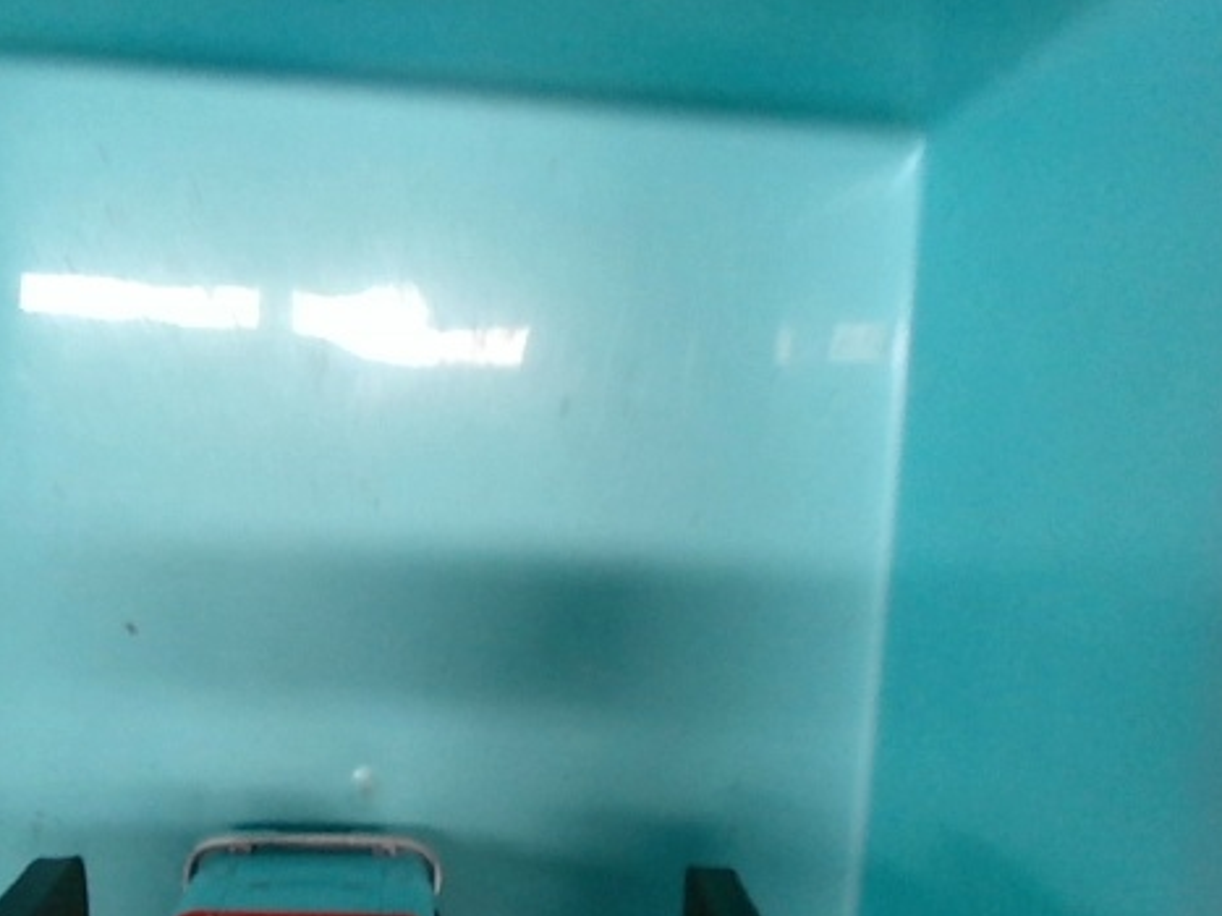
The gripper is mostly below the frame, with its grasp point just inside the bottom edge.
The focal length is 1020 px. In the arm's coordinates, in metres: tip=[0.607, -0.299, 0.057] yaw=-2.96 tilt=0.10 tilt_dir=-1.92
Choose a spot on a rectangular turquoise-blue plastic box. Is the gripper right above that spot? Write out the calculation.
Rectangular turquoise-blue plastic box: at (597, 388)
Spot straight below the gripper: (396, 790)
Gap right in the image ≈ 0.043 m
Gap up in the image ≈ 0.087 m
Image right, in the arm's axes = (cos(yaw), sin(yaw)) = (cos(-2.96), sin(-2.96)) = (-0.984, -0.181)
Image up, in the arm's axes = (-sin(yaw), cos(yaw)) = (0.181, -0.984)
Move = gap right × image right + gap up × image up = 0.043 × (-0.984, -0.181) + 0.087 × (0.181, -0.984) = (-0.027, -0.093) m
Goal = tip + move = (0.607, -0.299) + (-0.027, -0.093) = (0.580, -0.392) m
Distance to move = √((-0.027)² + (-0.093)²) = 0.097 m
Lined up (within 0.02 m)? 0.097 ≥ 0.02, so no
